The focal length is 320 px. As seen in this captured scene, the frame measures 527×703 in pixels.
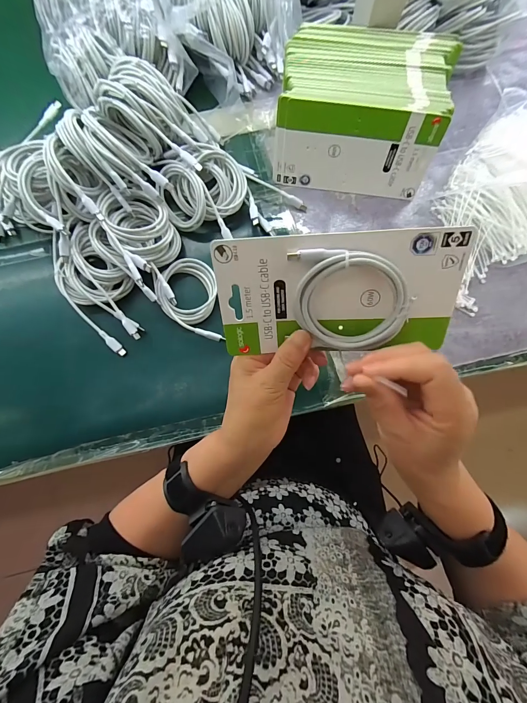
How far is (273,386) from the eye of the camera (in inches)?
10.26

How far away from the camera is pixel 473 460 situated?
7.710 feet

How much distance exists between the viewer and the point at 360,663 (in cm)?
19.7

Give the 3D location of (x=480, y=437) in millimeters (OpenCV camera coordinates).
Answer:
(1583, 625, 2311)

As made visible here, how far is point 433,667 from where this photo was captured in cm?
18.4

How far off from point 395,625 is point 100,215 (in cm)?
47.3

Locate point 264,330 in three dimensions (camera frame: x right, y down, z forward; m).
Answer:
(0.001, -0.018, 0.269)

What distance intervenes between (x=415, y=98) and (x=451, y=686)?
0.50 meters

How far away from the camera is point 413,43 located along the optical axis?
36.0 cm

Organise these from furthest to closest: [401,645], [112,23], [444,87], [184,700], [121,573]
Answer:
[112,23], [444,87], [121,573], [401,645], [184,700]

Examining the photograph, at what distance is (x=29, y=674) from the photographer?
0.622 feet

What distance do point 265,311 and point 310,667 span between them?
0.24 meters

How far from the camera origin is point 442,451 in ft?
0.72

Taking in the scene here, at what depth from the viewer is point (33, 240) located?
0.45 metres

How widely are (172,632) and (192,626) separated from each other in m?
0.01

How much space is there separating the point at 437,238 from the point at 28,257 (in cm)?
49.2

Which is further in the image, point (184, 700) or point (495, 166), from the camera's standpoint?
point (495, 166)

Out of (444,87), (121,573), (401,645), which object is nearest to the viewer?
(401,645)

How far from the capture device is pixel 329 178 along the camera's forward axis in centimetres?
42.2

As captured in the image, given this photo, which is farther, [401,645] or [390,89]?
[390,89]

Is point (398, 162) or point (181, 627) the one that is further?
point (398, 162)

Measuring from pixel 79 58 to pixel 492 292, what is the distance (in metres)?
0.60

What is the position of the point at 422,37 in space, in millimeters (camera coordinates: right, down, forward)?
(181, -358, 361)
